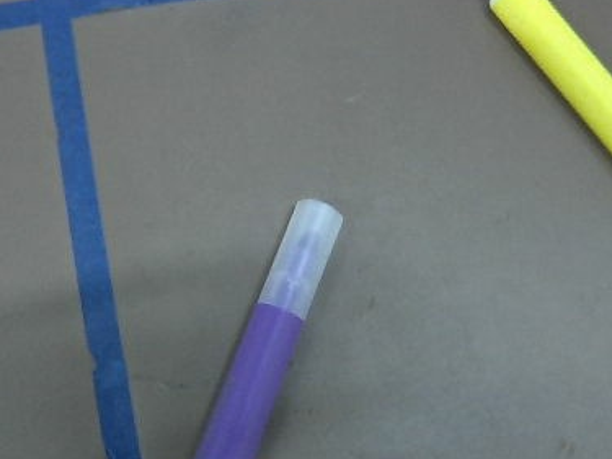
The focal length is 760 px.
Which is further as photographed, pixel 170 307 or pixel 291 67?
pixel 291 67

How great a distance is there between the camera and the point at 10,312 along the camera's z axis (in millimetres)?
226

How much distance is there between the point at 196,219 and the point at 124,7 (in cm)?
7.9

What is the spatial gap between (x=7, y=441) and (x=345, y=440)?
0.325ft

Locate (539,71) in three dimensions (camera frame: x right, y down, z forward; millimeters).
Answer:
(80, -54, 263)

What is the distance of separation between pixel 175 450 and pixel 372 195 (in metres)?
0.100

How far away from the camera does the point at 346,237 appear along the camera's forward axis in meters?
0.242

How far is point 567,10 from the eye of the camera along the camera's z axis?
271 millimetres

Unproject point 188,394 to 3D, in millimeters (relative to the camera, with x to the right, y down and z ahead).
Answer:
(-35, 49, 225)

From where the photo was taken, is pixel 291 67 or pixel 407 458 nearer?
pixel 407 458

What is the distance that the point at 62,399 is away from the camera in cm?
22.1

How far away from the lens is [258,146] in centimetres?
24.7

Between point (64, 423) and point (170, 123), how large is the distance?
0.099 meters

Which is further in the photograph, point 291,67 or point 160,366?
point 291,67

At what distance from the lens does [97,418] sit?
8.68 inches

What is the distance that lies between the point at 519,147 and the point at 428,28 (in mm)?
52

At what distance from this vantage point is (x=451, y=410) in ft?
0.757

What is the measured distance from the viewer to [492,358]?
23.6 centimetres

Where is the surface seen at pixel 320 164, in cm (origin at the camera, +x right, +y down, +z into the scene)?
(0.5, -2.1, 24.7)

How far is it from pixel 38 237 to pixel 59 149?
0.097 ft

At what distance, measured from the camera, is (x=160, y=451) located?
0.721 feet
